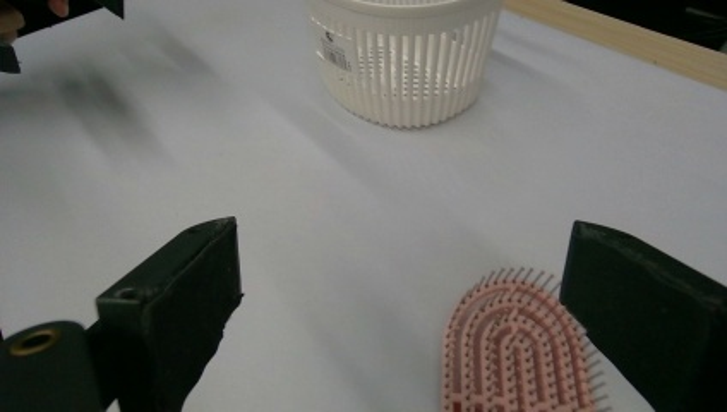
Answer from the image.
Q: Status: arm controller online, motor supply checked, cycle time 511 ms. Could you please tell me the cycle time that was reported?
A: The reported cycle time is 511 ms.
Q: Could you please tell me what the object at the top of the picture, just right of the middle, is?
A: A white slotted plastic basket.
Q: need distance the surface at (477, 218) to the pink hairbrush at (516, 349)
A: That's roughly 86 mm.
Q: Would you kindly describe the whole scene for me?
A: A pale tabletop holds a pink hairbrush with its bristles facing up near the bottom and a white slotted basket near the top. The dark jaws of a gripper come in from the left and right, and part of another dark object with some fingers shows in the top left corner.
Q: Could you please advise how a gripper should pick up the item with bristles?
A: Grip it gently by its sides.
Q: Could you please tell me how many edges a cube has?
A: Twelve edges.
